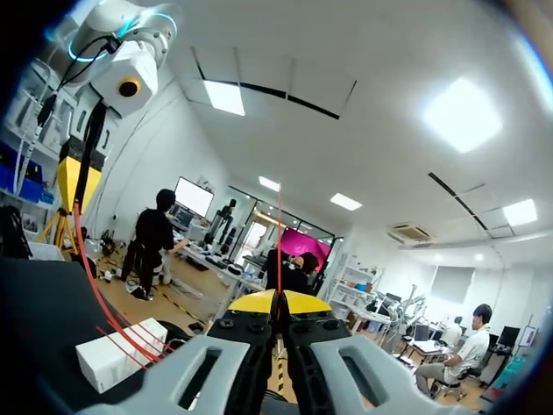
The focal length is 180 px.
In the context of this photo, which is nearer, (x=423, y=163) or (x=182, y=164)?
(x=423, y=163)

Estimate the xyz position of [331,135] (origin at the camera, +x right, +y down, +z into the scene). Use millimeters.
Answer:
(660, -868, 2036)

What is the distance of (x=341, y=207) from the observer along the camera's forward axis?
3977 millimetres

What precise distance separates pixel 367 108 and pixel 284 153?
5.917 feet

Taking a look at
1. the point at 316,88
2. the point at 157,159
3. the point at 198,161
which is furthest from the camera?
the point at 198,161

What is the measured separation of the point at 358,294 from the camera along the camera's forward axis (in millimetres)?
3986

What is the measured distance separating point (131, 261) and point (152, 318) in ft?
4.999

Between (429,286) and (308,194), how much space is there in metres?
5.020

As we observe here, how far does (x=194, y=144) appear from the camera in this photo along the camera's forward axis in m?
3.445

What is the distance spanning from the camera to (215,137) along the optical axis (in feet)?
11.831

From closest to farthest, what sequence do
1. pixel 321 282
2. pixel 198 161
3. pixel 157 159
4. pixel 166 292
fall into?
pixel 166 292, pixel 157 159, pixel 198 161, pixel 321 282

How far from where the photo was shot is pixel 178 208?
95.04 inches

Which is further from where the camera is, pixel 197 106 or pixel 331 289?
pixel 331 289

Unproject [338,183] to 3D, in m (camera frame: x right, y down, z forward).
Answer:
(1.092, -0.419, 3.104)

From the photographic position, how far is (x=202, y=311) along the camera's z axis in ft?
6.474

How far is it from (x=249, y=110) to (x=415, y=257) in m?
5.672

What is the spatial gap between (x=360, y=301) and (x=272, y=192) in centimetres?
388.4

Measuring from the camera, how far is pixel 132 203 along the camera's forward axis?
2.335 m

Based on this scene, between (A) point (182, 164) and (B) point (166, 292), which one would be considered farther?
(A) point (182, 164)

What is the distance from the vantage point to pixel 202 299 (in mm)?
2281

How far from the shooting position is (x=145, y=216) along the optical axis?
60.01 inches

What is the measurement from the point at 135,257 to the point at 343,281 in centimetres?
438.4

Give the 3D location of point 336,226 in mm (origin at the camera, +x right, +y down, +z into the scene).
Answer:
(1833, 590, 5463)
